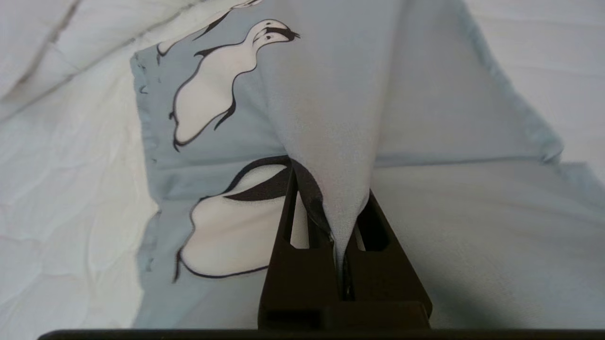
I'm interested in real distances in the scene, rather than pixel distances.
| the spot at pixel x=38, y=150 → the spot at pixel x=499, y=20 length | 1201 millimetres |
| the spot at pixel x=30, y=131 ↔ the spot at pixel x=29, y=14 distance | 339 millimetres |
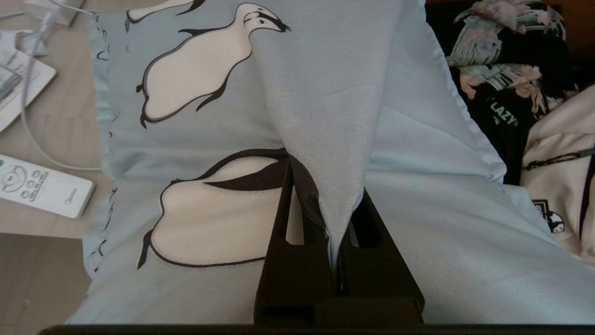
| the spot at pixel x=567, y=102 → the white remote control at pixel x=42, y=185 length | 739 millimetres |
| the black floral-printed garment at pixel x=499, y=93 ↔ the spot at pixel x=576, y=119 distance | 104 millimetres |
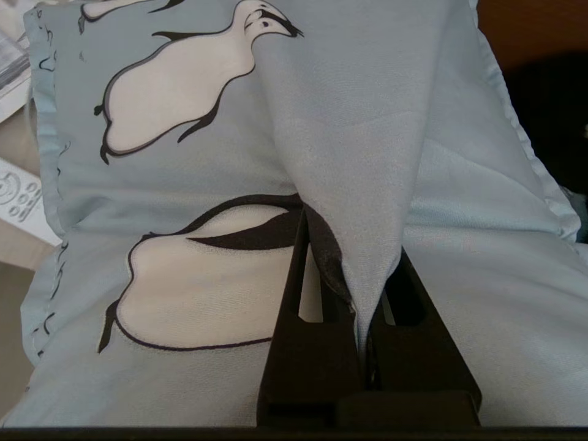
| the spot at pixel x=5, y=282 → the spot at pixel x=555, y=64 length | 1044 millimetres |
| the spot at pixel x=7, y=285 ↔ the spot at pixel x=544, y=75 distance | 1029 millimetres |
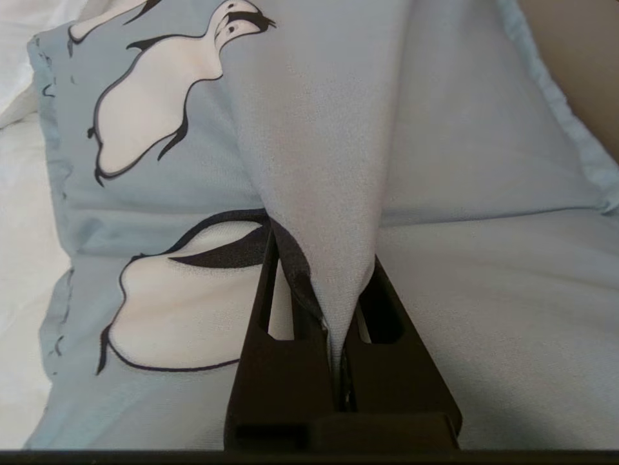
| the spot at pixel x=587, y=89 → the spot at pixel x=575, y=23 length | 75 millimetres |
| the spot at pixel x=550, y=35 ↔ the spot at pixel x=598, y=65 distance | 72 millimetres |
